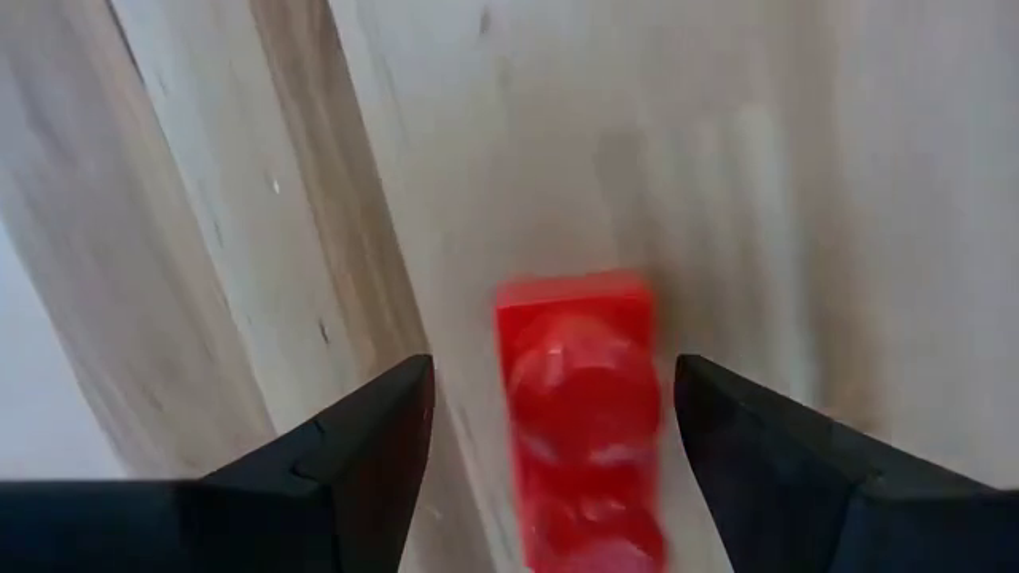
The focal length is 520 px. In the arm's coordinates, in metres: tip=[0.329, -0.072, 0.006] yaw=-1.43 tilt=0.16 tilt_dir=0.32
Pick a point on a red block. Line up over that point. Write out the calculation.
Red block: at (578, 417)
Where the gripper would land: (560, 380)
Error right in the picture: about 0.003 m
Error up in the picture: about -0.005 m
Picture right, in the arm's axes = (cos(yaw), sin(yaw)) = (cos(-1.43), sin(-1.43)) = (0.140, -0.990)
Picture up, in the arm's axes = (-sin(yaw), cos(yaw)) = (0.990, 0.140)
Move = error right * picture right + error up * picture up = 0.003 * (0.140, -0.990) + (-0.005) * (0.990, 0.140) = (-0.005, -0.004) m
Goal = tip + move = (0.329, -0.072) + (-0.005, -0.004) = (0.324, -0.076) m
Distance to move = sqrt((-0.005)^2 + (-0.004)^2) = 0.006 m
Lined up before the move (within 0.02 m)? 0.006 < 0.02, so yes
